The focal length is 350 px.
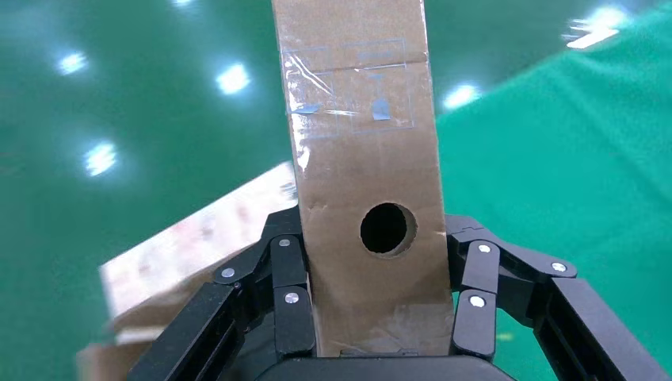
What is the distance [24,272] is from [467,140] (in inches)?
33.45

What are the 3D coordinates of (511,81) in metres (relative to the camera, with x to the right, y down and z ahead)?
(0.314, -0.204, 0.616)

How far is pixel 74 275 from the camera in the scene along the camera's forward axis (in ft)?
2.059

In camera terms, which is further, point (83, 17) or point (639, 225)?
point (83, 17)

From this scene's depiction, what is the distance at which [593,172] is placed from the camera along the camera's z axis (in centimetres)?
56.6

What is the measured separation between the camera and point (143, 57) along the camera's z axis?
0.713m

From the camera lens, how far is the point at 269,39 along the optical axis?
68.7 cm

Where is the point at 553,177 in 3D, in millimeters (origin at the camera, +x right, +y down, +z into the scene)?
(362, -29, 572)

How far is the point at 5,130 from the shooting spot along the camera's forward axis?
70.8cm

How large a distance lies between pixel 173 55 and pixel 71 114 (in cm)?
24.0

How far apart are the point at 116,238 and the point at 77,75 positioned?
370 mm

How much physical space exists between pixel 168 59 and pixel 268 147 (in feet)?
0.980

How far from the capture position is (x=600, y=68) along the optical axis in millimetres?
603

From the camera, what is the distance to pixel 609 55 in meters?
0.606

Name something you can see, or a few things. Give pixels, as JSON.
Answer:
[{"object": "clear tape", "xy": [353, 86]}]

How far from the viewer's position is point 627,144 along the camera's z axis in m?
0.570
